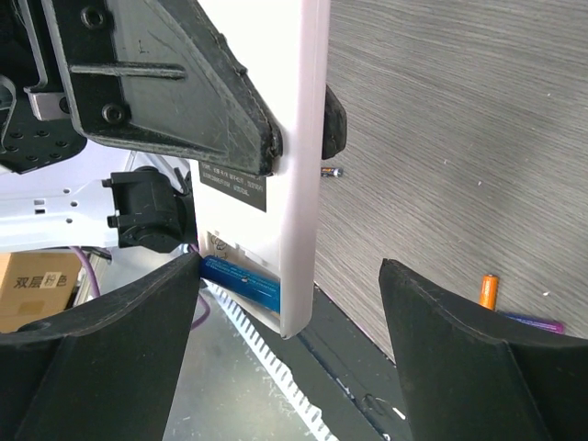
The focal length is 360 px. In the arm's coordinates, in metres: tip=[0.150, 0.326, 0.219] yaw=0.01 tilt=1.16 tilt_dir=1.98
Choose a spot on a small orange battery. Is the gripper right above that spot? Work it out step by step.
Small orange battery: at (489, 291)
Spot straight below the gripper: (288, 263)
Error right in the image ≈ 0.027 m
Error up in the image ≈ -0.019 m
Image right, in the arm's axes = (cos(yaw), sin(yaw)) = (cos(0.01), sin(0.01)) = (1.000, 0.010)
Image up, in the arm's axes = (-sin(yaw), cos(yaw)) = (-0.010, 1.000)
Move = error right · image right + error up · image up = 0.027 · (1.000, 0.010) + (-0.019) · (-0.010, 1.000) = (0.027, -0.019) m
New position = tip + move = (0.150, 0.326) + (0.027, -0.019) = (0.177, 0.307) m
Distance to move = √(0.027² + (-0.019)²) = 0.033 m
Lined up (within 0.02 m)? 0.033 ≥ 0.02, so no
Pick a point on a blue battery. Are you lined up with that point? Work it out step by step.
Blue battery: at (258, 288)
Spot straight below the gripper: (288, 263)
Error right in the image ≈ 0.012 m (measured parallel to the ground, though from here the point appears left of the landing spot)
Error up in the image ≈ -0.009 m
Image right, in the arm's axes = (cos(yaw), sin(yaw)) = (cos(0.01), sin(0.01)) = (1.000, 0.010)
Image up, in the arm's axes = (-sin(yaw), cos(yaw)) = (-0.010, 1.000)
Move = error right · image right + error up · image up = 0.012 · (1.000, 0.010) + (-0.009) · (-0.010, 1.000) = (0.012, -0.009) m
New position = tip + move = (0.150, 0.326) + (0.012, -0.009) = (0.162, 0.317) m
Distance to move = √(0.012² + (-0.009)²) = 0.015 m
Lined up (within 0.02 m)? 0.015 < 0.02, so yes
